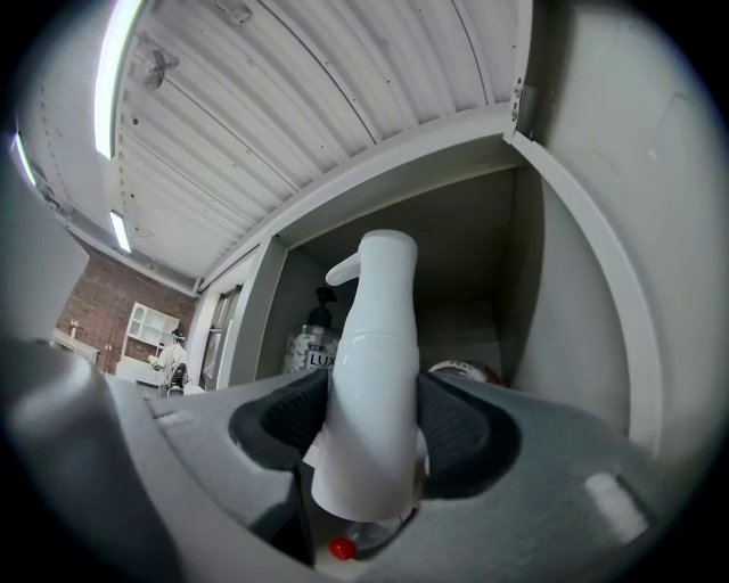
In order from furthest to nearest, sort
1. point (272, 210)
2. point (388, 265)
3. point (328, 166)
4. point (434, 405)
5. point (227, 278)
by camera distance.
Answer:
point (227, 278)
point (272, 210)
point (328, 166)
point (388, 265)
point (434, 405)

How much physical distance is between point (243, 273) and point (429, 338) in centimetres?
245.2

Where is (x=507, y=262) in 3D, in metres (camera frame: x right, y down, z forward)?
(0.209, -0.037, 0.212)

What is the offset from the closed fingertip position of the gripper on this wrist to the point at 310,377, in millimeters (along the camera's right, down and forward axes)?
(-24, -4, -21)

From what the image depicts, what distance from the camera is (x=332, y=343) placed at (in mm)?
191

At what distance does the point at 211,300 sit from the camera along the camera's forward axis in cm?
269.6

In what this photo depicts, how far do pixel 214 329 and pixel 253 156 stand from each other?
2.94 m

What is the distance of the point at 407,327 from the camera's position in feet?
0.34

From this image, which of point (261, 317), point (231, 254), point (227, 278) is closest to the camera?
point (261, 317)

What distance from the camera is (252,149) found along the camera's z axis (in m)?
0.92

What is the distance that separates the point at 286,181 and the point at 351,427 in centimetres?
160.1

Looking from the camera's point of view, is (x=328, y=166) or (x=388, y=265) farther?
(x=328, y=166)

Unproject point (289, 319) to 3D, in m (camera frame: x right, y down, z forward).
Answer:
(-0.092, 0.038, 0.195)

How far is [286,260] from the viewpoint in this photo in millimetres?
197

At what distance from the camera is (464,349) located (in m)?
0.37

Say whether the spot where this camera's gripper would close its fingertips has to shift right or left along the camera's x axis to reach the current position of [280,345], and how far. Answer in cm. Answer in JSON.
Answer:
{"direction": "left", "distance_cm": 9.0}

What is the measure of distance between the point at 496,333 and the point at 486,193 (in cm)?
34.6

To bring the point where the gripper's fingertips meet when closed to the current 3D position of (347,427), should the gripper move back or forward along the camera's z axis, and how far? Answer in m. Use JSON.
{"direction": "back", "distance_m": 0.028}

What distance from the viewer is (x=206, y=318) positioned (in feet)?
8.38

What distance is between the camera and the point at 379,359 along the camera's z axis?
0.302 ft

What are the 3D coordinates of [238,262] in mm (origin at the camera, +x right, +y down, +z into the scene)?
(-1617, -317, 1876)

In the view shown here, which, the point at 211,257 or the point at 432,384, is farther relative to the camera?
the point at 211,257

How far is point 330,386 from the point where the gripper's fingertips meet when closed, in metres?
0.02

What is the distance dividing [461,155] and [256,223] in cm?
207.3

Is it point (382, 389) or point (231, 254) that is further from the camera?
point (231, 254)

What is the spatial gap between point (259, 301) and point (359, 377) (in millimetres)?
137

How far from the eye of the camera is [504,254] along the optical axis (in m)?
0.21
